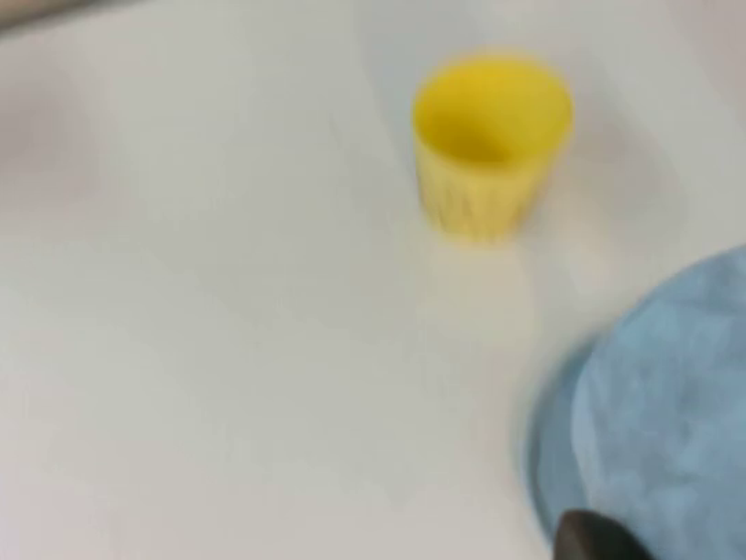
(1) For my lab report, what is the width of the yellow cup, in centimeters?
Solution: ~7.6 centimetres
